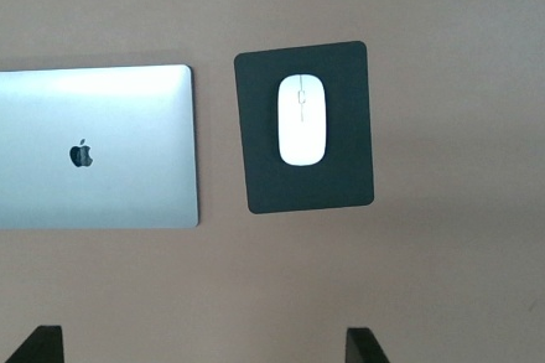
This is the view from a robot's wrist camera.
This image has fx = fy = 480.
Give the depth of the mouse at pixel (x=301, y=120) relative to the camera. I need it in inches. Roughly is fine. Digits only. 23
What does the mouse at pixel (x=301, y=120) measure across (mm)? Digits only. 59
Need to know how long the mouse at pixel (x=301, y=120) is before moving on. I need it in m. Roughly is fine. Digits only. 0.11
